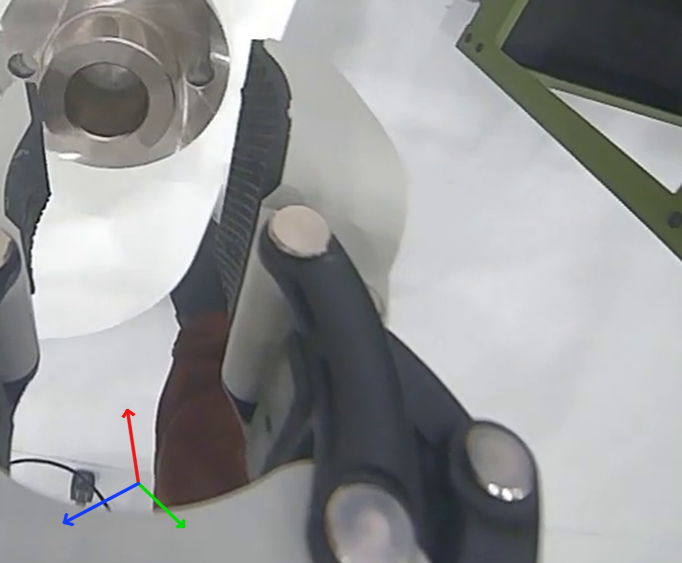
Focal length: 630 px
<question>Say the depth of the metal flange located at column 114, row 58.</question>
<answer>11.9 cm.</answer>
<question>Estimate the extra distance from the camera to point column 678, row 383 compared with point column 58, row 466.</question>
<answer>27.0 cm.</answer>
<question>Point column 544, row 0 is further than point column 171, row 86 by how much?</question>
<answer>54.1 cm.</answer>
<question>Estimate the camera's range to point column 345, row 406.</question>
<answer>7.6 cm.</answer>
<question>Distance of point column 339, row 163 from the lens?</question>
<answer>10.2 cm.</answer>
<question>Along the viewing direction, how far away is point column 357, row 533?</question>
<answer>6.6 cm.</answer>
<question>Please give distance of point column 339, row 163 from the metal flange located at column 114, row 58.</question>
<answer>5.5 cm.</answer>
